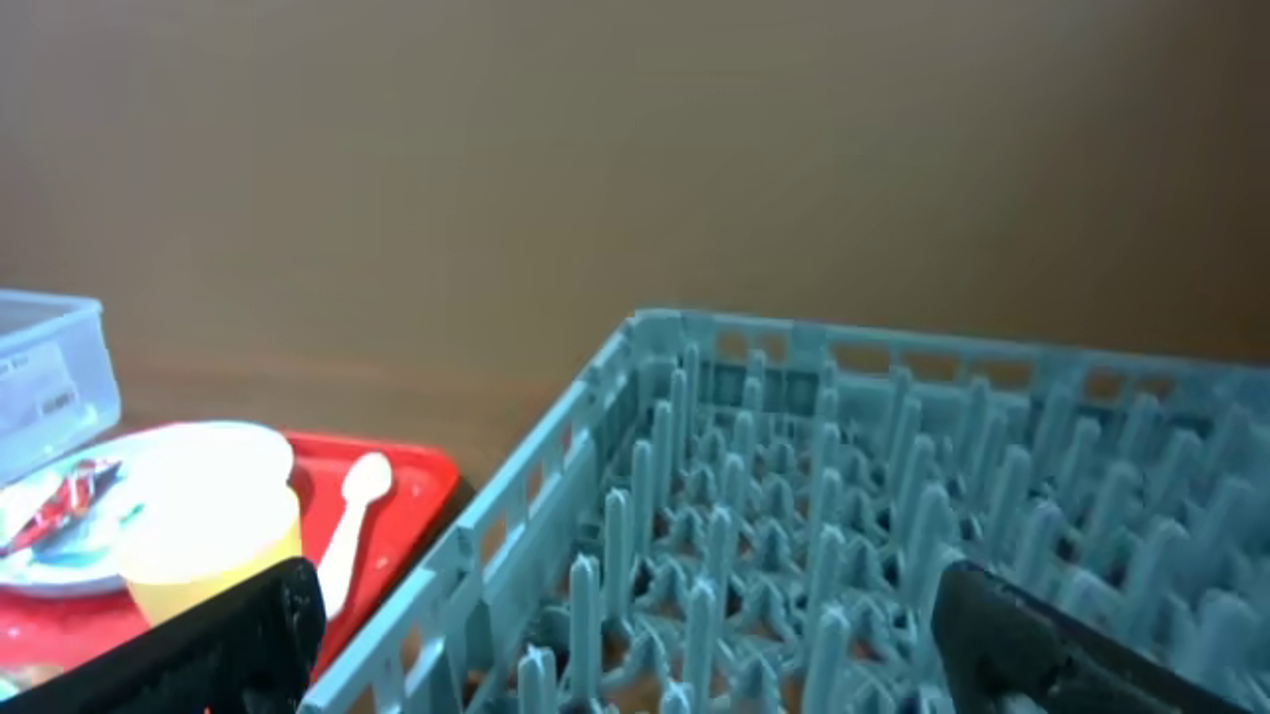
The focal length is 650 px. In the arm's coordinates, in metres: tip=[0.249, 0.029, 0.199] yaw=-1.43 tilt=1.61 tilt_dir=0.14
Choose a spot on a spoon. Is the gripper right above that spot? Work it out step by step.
Spoon: at (368, 482)
Spot straight below the gripper: below the image
Offset right in the image ≈ -0.191 m
Offset up in the image ≈ 0.326 m
Image right, in the arm's axes = (cos(yaw), sin(yaw)) = (cos(-1.43), sin(-1.43)) = (0.140, -0.990)
Image up, in the arm's axes = (-sin(yaw), cos(yaw)) = (0.990, 0.140)
Move = offset right × image right + offset up × image up = -0.191 × (0.140, -0.990) + 0.326 × (0.990, 0.140) = (0.296, 0.235) m
New position = tip + move = (0.249, 0.029) + (0.296, 0.235) = (0.545, 0.264) m
Distance to move = √(0.296² + 0.235²) = 0.378 m
Lined up (within 0.02 m)? 0.378 ≥ 0.02, so no
